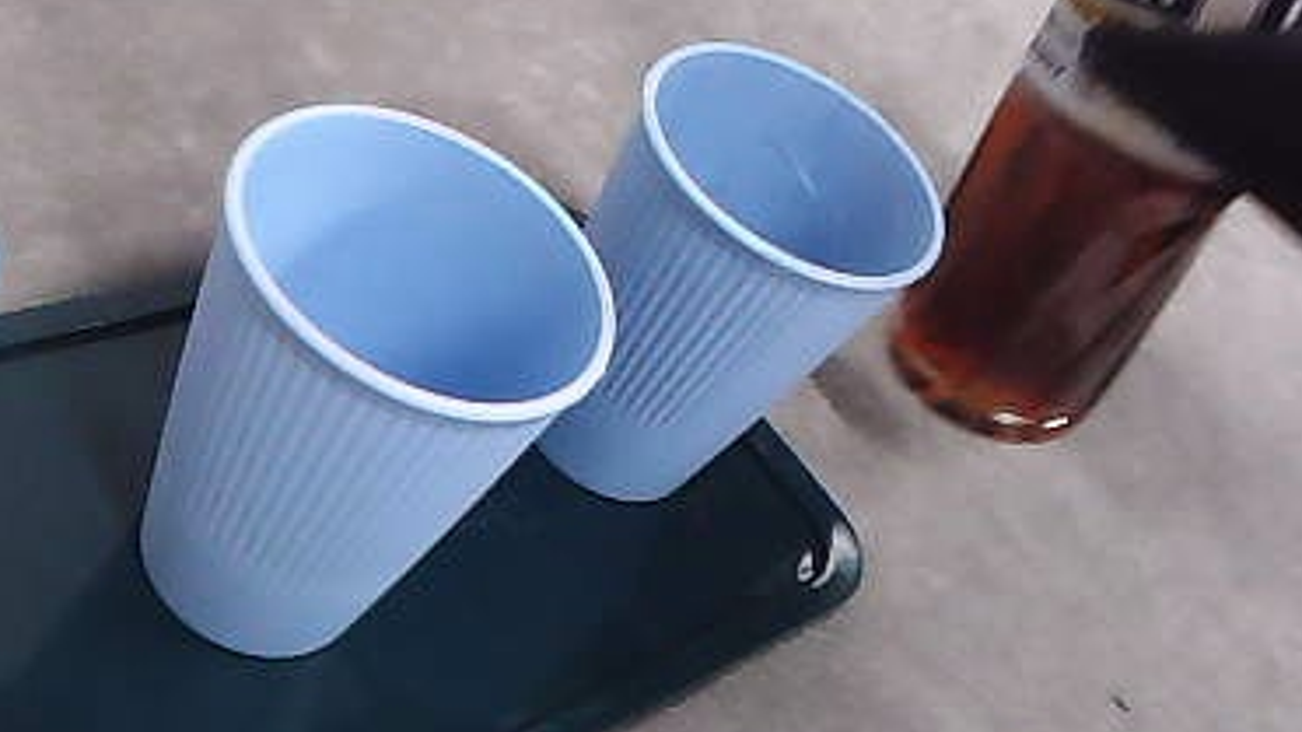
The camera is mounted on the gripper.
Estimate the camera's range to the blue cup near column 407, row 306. 0.366 m
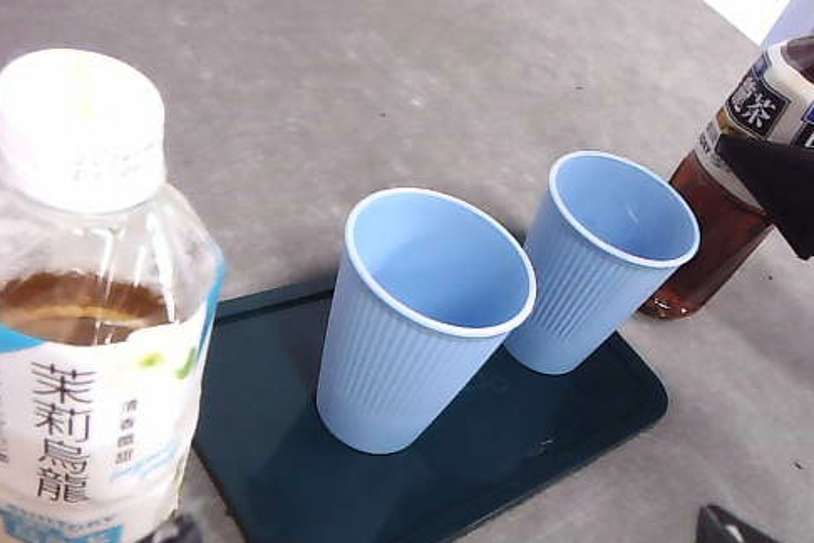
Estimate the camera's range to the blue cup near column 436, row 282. 0.365 m
